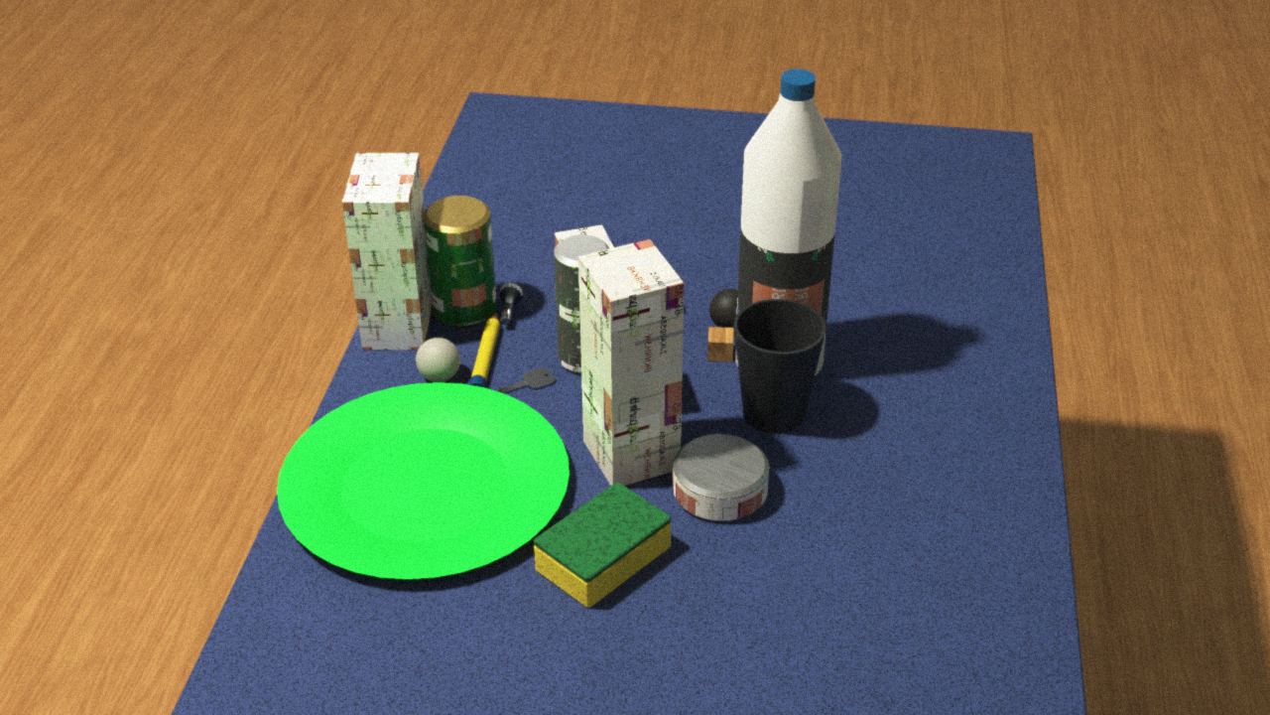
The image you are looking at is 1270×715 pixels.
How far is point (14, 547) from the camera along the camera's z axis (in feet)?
7.479

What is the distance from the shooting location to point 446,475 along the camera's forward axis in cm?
143.4

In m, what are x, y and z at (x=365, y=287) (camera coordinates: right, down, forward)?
(-0.262, -0.068, 1.538)

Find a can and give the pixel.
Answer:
(720,478)

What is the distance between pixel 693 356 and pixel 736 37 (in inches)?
82.69

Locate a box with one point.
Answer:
[388, 250]

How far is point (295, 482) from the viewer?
4.636ft

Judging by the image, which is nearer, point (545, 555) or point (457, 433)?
point (545, 555)

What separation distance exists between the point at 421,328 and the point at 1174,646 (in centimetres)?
116.8

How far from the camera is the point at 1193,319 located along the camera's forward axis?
2.710 metres

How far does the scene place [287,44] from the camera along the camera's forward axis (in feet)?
11.556

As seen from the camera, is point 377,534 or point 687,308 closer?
point 377,534

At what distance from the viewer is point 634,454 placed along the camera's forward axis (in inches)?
55.50

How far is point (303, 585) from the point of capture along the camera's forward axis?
1332 millimetres

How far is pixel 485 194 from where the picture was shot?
71.53 inches

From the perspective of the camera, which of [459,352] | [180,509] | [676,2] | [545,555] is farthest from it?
[676,2]

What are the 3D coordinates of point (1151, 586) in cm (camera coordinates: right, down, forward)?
(72.3, 32.0, 221.6)

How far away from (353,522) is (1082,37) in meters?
2.638

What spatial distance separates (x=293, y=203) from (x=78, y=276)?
1.368 feet
